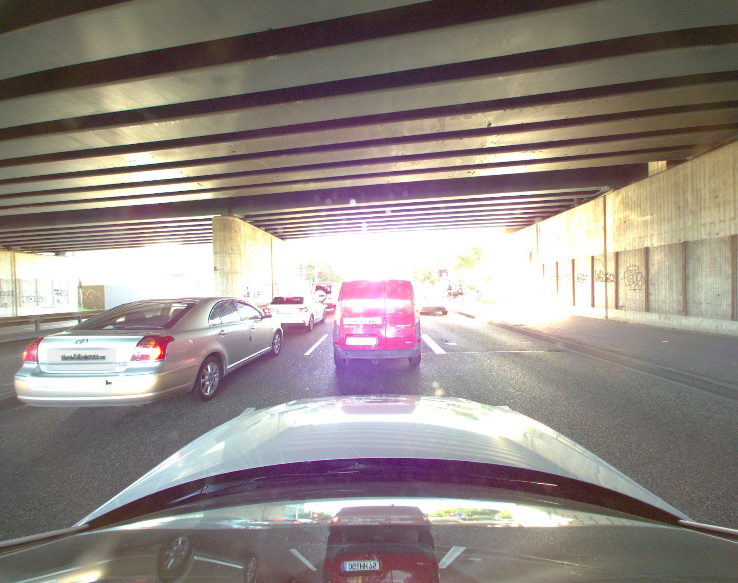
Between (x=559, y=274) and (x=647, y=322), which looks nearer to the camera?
(x=647, y=322)

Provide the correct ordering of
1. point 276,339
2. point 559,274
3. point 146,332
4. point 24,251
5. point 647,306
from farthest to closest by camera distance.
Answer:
point 24,251, point 559,274, point 647,306, point 276,339, point 146,332

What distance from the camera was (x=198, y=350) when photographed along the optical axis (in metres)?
3.67

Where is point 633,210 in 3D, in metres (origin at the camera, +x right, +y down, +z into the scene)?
(8.52, -2.56, 9.06)

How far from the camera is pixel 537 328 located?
357 inches

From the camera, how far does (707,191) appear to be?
23.1ft

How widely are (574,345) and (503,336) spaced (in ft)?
6.44

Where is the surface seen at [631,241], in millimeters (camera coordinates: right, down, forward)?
(8550, -1593, 9185)

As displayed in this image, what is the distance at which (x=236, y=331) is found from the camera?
4643 millimetres

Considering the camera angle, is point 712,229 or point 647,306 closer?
point 712,229

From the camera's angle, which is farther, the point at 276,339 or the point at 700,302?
the point at 700,302

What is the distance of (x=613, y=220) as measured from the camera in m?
9.91

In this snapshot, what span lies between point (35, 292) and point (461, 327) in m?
30.9

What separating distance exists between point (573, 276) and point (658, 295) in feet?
11.7

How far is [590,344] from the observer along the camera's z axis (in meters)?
6.60

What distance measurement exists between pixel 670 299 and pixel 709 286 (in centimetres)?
100

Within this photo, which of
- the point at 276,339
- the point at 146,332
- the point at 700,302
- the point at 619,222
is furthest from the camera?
the point at 619,222

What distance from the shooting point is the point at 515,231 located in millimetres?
18756

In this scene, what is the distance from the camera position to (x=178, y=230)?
55.8 ft

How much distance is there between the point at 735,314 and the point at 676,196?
339 cm

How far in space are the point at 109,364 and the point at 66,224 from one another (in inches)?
722

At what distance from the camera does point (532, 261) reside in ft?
49.5

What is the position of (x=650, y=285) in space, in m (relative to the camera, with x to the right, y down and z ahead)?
(8.57, -0.14, 8.57)
